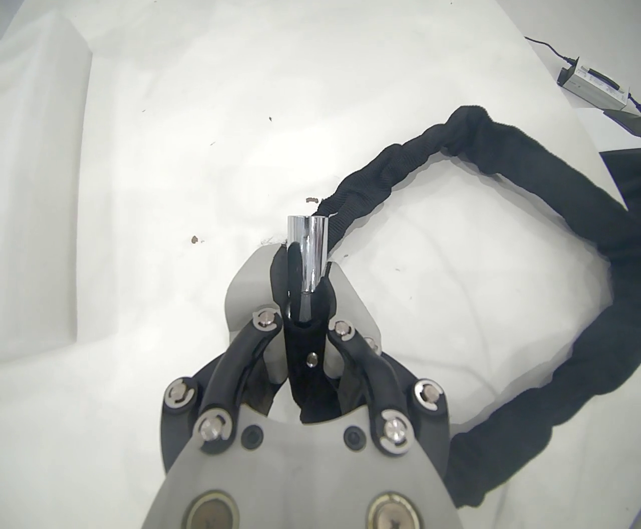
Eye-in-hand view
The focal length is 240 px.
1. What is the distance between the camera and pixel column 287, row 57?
19.1 cm
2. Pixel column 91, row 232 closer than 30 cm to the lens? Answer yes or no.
Yes
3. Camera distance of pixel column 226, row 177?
16.4 cm
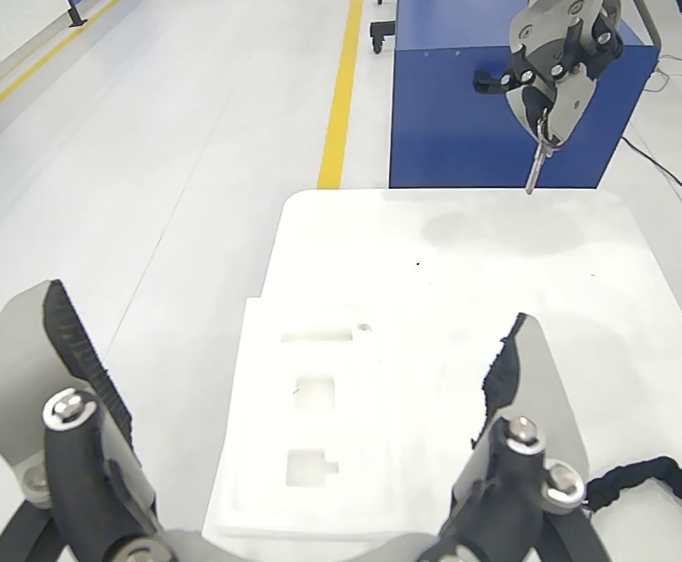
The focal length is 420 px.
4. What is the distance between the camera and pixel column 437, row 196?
78.3 cm
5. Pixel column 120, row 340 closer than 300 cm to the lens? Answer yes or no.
Yes
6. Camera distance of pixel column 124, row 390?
118.9 cm
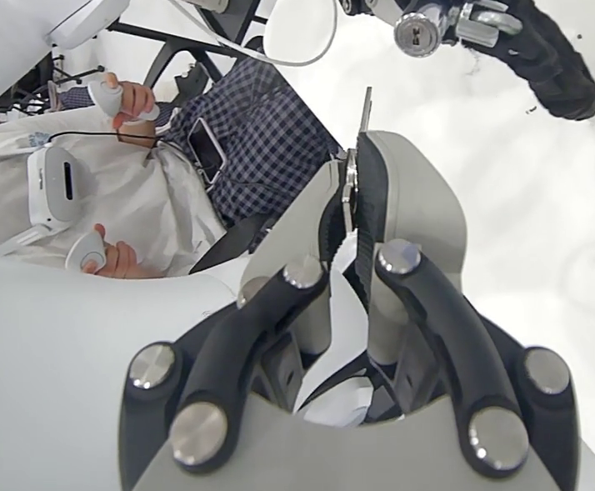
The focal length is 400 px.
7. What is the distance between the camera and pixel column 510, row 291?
42.7 cm
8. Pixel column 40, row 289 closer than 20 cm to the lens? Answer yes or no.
No
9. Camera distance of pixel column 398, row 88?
49.1 cm
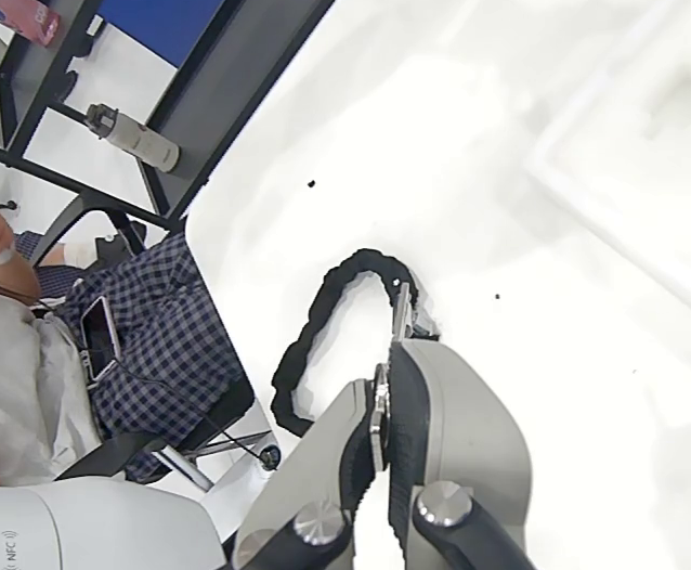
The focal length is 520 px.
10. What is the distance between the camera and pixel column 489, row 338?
45.1 cm
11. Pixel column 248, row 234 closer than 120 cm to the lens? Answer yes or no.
Yes
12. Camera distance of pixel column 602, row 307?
39.5 cm
